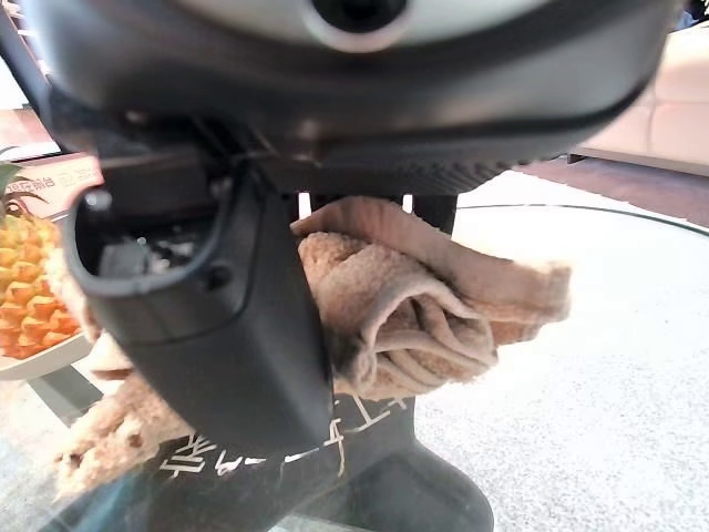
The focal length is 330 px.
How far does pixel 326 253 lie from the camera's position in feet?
0.31

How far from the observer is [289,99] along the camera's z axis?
0.05m

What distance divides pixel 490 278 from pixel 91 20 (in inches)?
3.48

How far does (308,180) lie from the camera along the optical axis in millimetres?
67

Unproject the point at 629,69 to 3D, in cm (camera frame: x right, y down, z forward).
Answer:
(4.1, -3.1, 4.9)

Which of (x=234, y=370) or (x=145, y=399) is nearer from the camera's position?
(x=234, y=370)

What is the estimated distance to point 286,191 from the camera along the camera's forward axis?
0.228 feet

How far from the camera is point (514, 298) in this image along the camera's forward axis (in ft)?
0.29

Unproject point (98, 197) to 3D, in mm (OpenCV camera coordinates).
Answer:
(-42, -13, 55)

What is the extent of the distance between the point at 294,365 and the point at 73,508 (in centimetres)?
16.8

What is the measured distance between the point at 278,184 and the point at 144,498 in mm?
162

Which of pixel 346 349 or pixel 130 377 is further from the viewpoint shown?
pixel 130 377

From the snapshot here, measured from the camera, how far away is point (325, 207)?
0.10m

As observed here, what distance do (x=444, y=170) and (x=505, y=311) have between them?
0.04 metres

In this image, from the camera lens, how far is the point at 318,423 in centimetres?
8.2

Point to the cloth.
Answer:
(409, 304)

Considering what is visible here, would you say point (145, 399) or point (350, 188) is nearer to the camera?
point (350, 188)

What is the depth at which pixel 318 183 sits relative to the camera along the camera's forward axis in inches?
2.69
